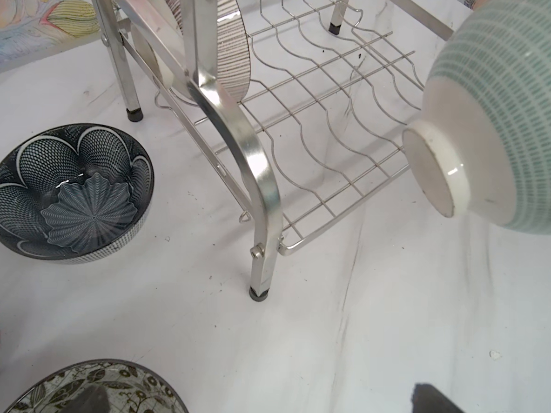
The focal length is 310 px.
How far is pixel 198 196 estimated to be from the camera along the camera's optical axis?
1.003ft

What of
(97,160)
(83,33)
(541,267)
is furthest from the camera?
(83,33)

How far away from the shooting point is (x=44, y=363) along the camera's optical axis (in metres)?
0.22

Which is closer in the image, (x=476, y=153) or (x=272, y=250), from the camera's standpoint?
(x=476, y=153)

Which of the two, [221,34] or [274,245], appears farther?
[221,34]

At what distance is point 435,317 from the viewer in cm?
27.7

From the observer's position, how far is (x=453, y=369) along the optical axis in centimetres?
25.7

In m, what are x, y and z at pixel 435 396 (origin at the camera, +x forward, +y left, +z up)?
(0.086, -0.044, -0.049)

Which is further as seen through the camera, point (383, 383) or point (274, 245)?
point (383, 383)

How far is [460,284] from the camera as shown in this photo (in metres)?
0.30

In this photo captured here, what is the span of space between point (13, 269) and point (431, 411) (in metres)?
0.30

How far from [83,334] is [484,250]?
370mm

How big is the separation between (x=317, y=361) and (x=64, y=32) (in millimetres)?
485

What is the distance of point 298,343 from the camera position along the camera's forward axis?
249 mm

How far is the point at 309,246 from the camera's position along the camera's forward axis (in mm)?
296

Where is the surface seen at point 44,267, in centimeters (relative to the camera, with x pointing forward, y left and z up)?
(25.1, 19.3, -4.8)

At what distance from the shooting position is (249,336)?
24.7 centimetres

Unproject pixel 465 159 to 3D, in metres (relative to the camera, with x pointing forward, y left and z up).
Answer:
(0.144, -0.083, 0.019)

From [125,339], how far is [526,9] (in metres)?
0.29

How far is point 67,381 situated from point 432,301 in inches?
11.26

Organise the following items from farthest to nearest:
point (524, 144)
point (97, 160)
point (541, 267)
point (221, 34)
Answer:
point (541, 267) > point (97, 160) > point (221, 34) > point (524, 144)

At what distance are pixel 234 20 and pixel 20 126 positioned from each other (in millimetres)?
256

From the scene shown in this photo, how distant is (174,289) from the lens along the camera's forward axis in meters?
0.26
